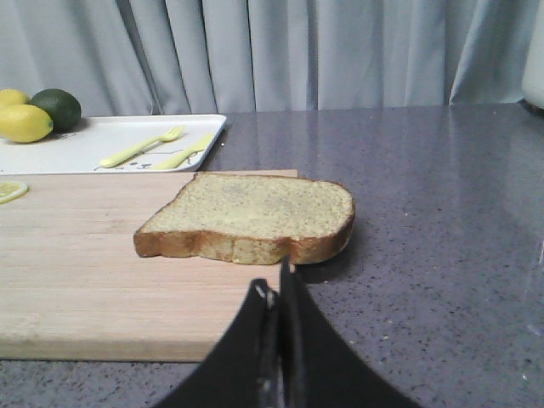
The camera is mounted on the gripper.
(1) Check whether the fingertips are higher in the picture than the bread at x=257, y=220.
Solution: no
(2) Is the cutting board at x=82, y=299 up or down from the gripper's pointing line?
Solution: down
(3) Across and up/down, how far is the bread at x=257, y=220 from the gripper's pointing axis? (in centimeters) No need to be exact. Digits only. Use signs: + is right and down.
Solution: [-1, 5]
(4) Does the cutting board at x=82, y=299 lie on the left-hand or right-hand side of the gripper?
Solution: left
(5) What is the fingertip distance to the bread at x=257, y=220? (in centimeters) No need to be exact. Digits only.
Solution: 17
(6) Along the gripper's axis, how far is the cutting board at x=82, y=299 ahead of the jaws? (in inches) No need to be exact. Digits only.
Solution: 4
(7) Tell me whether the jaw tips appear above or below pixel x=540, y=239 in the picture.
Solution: below
